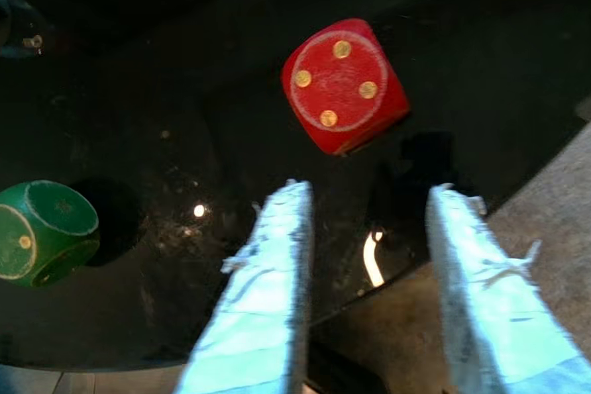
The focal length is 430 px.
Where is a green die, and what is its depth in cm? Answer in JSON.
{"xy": [34, 228], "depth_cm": 24.6}
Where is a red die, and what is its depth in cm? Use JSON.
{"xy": [344, 91], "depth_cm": 19.7}
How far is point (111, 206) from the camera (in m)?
0.294
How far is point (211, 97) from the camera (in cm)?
26.9
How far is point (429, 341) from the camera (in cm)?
71.7
